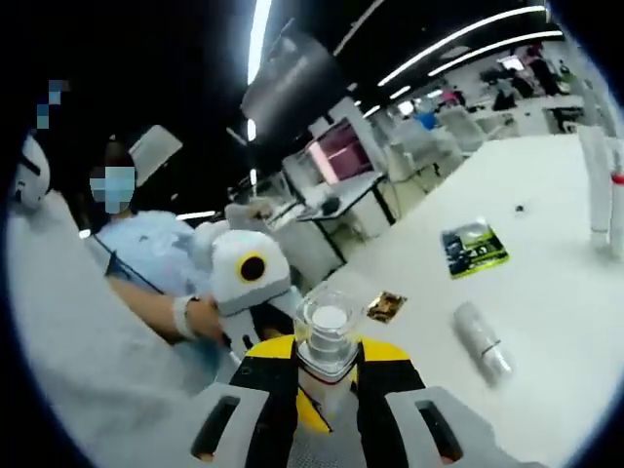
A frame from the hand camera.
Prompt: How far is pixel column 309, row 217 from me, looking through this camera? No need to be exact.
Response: 29 in

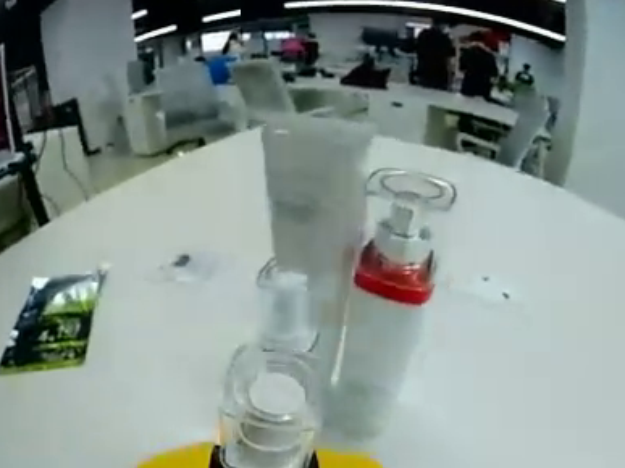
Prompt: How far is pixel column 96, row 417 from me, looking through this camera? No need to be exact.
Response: 8 in

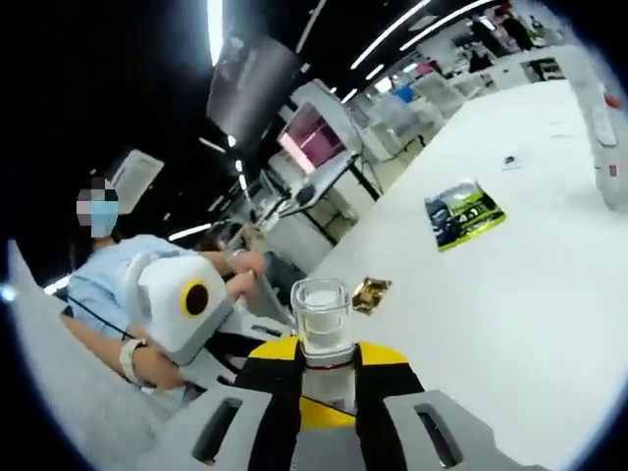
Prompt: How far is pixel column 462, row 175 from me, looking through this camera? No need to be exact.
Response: 13 in

